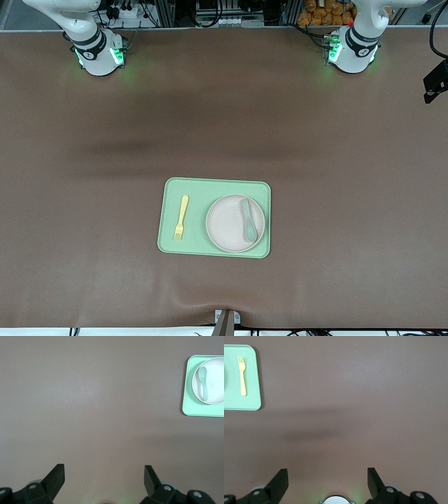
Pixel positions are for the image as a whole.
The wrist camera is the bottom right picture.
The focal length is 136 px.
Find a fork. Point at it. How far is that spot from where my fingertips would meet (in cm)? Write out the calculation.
Where the fingertips would meet: at (328, 469), depth: about 16.4 cm
Fork: at (242, 375), depth: about 57.0 cm
Ahead = object depth - fingertip depth = 57.0 - 16.4 = 40.6 cm
Right of the fingertips: about -39.2 cm
Down from the fingertips: about -25.0 cm
Total distance = sqrt(ahead^2 + right^2 + down^2) = sqrt(40.6^2 + (-39.2)^2 + (-25.0)^2) = 61.7 cm
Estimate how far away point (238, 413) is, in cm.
61.6
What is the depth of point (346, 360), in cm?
53.5
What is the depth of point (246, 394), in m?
0.589
